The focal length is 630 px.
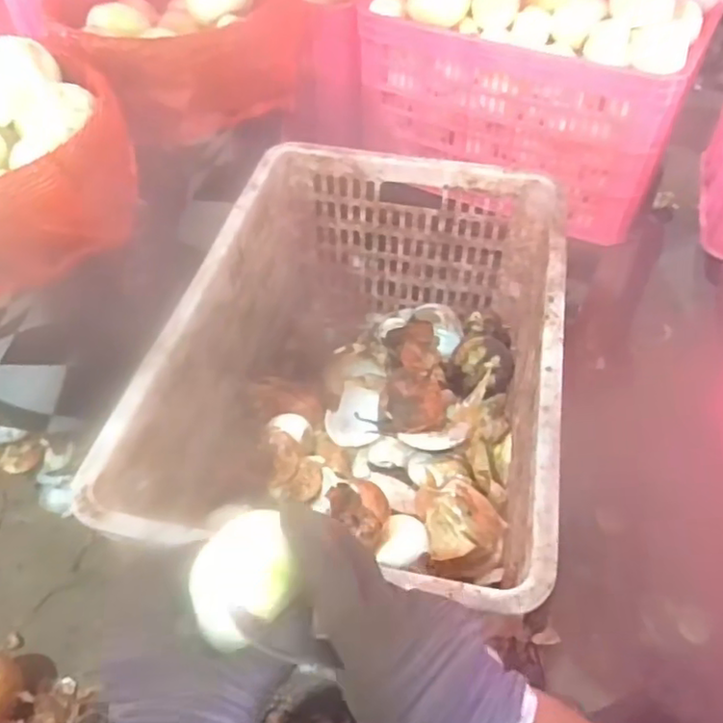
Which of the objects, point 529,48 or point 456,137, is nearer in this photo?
point 529,48

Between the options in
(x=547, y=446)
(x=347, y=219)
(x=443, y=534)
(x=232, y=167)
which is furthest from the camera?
(x=232, y=167)

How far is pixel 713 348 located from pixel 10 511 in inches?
43.83

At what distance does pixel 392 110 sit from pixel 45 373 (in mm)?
724

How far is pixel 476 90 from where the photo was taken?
101.4 cm

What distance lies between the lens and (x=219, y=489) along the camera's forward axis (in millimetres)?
647

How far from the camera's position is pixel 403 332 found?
79.0cm

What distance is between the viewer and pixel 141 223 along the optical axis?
2.883 ft

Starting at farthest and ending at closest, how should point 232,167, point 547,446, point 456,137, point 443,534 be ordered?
1. point 456,137
2. point 232,167
3. point 443,534
4. point 547,446

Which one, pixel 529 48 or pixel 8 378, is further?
pixel 529 48

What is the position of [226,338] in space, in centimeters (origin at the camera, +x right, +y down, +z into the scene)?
(-14.8, -2.4, 69.2)

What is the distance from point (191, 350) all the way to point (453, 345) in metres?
0.366

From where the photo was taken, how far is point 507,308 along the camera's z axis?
34.27 inches

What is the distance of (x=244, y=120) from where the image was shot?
0.886 m

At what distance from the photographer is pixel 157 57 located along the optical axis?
0.774 meters

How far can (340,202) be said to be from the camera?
0.818 meters

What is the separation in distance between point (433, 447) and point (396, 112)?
693 mm

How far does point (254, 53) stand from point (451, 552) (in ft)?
2.209

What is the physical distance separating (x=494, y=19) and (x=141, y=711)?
1037 mm

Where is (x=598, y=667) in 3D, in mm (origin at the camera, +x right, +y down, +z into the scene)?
(293, 379, 766)

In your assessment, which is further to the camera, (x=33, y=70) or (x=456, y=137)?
(x=456, y=137)

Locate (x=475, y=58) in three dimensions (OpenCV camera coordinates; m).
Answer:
(0.173, -0.461, 0.985)

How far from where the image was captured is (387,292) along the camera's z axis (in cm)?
91.1
